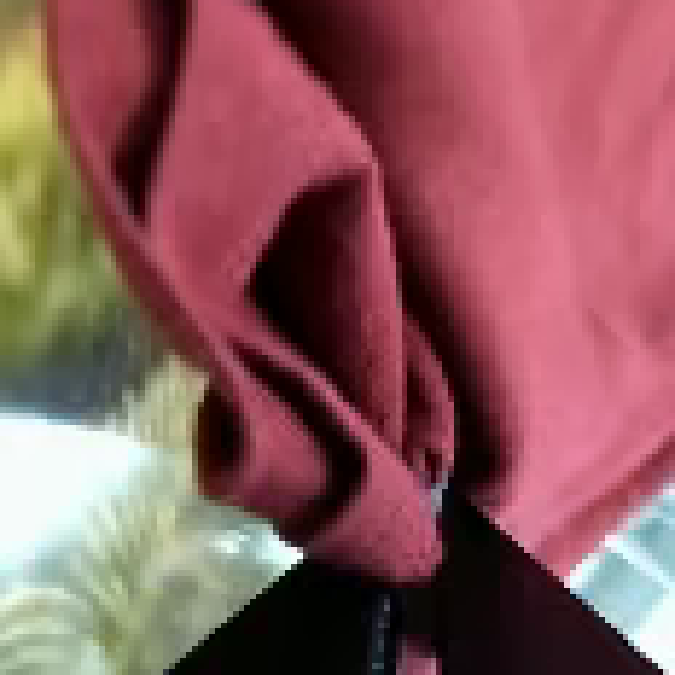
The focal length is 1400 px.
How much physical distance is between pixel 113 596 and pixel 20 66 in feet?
0.323

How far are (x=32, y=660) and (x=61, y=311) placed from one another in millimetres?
64

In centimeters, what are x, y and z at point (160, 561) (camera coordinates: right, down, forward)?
(-3.1, 4.0, 24.9)

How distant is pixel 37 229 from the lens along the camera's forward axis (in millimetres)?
201

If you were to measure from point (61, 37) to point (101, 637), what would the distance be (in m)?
0.108

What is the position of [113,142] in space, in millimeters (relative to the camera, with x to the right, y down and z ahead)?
(-32, -28, 202)

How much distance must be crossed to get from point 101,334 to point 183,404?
0.081ft

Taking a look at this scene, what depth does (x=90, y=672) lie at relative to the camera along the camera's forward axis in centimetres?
24.8

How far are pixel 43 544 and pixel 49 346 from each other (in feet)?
0.118

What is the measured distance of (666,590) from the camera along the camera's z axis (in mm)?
422

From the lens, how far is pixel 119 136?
20.2 centimetres

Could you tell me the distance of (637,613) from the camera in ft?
1.355

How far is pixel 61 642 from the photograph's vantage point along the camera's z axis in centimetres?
24.0

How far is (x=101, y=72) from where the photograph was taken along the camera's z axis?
0.645 feet

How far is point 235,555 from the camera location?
0.263 meters

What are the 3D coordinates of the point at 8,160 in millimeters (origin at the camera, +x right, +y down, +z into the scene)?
(-45, -24, 193)

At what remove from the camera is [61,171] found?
20.0 cm
